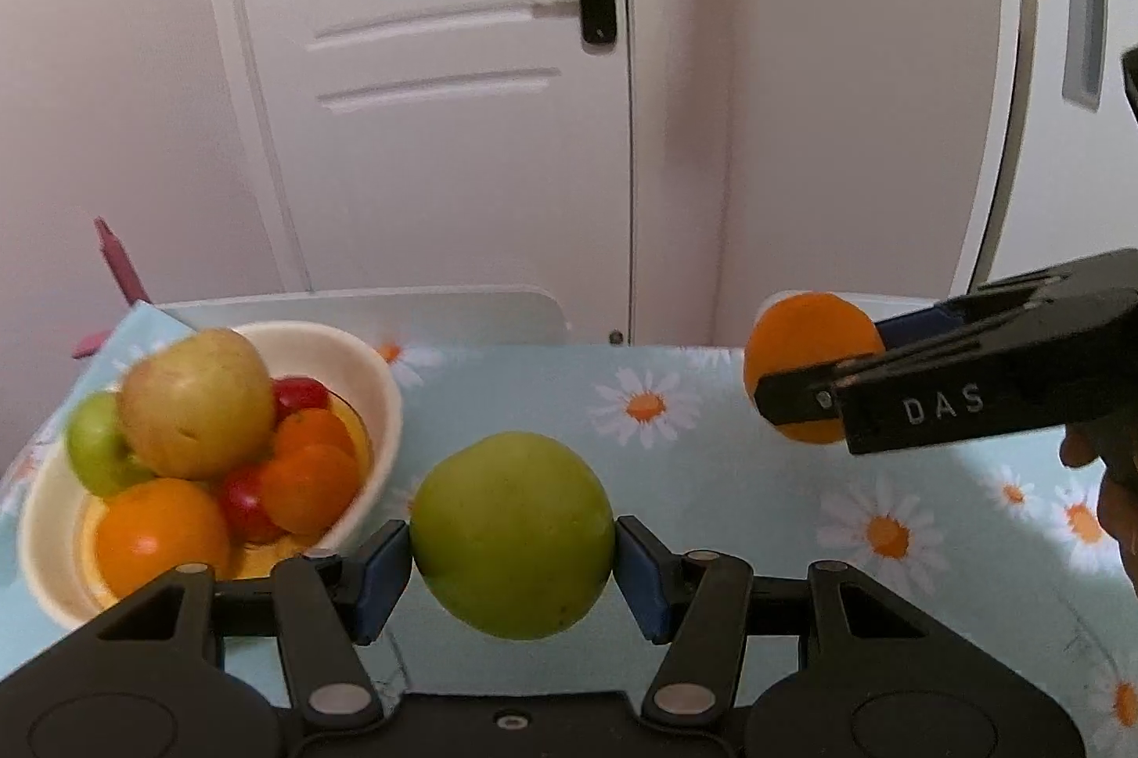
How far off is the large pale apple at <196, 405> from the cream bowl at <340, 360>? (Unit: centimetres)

Just about 9.5 centimetres.

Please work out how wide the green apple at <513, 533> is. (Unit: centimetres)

Around 4.7 centimetres, I'd say.

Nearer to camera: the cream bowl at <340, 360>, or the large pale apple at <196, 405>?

That's the large pale apple.

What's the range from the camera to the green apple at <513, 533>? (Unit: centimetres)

The depth is 12.4 centimetres.

